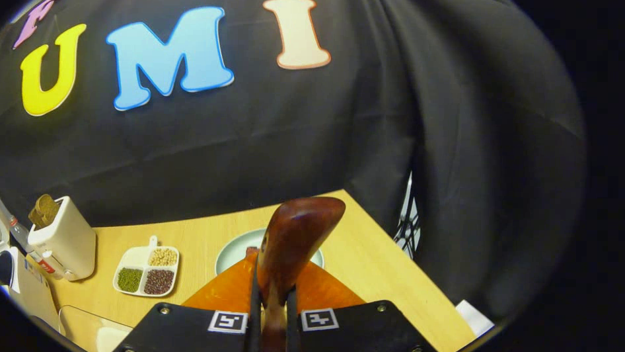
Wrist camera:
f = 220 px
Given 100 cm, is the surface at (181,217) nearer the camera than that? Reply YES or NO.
YES.

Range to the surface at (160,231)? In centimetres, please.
It's roughly 43.0 cm from the lens.

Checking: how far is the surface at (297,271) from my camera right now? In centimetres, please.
Its depth is about 8.6 cm.

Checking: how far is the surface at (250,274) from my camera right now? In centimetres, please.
Maybe 10.6 cm.

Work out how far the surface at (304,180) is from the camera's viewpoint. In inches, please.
It's 25.9 in away.

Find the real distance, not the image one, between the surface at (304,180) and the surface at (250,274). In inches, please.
It's about 21.8 in.

